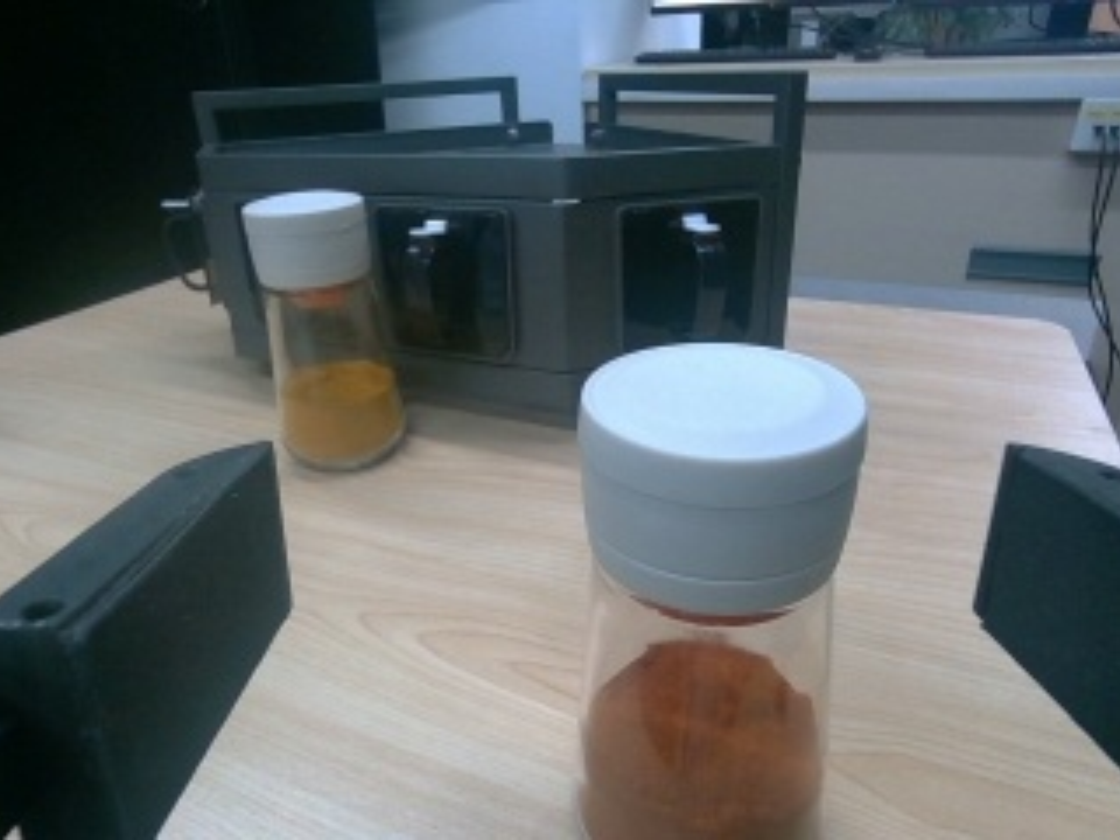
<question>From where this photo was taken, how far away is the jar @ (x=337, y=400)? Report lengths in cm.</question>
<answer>around 41.6 cm</answer>
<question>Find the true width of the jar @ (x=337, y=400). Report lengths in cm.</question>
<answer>around 5.7 cm</answer>
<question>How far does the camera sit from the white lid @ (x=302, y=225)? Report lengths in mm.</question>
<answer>around 378 mm</answer>
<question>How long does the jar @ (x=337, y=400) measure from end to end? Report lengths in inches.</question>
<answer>around 5.8 in</answer>
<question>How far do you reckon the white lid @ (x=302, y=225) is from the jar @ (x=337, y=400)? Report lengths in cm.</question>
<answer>around 9.4 cm</answer>
